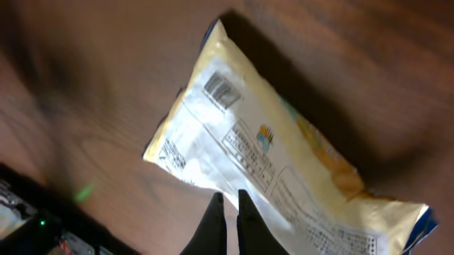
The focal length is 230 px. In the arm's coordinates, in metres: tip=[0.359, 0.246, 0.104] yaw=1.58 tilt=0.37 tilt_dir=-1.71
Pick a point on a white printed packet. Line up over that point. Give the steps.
White printed packet: at (235, 142)
Where the gripper would land: (253, 159)
Gap right in the picture ≈ -0.012 m
Gap up in the picture ≈ 0.008 m
Picture right, in the arm's axes = (cos(yaw), sin(yaw)) = (cos(1.58), sin(1.58)) = (-0.009, 1.000)
Picture up, in the arm's axes = (-sin(yaw), cos(yaw)) = (-1.000, -0.009)
Move = gap right × picture right + gap up × picture up = -0.012 × (-0.009, 1.000) + 0.008 × (-1.000, -0.009) = (-0.008, -0.012) m
Goal = tip + move = (0.359, 0.246) + (-0.008, -0.012) = (0.351, 0.234) m
Distance to move = √((-0.008)² + (-0.012)²) = 0.014 m
Lined up already (within 0.02 m)? 0.014 < 0.02, so yes
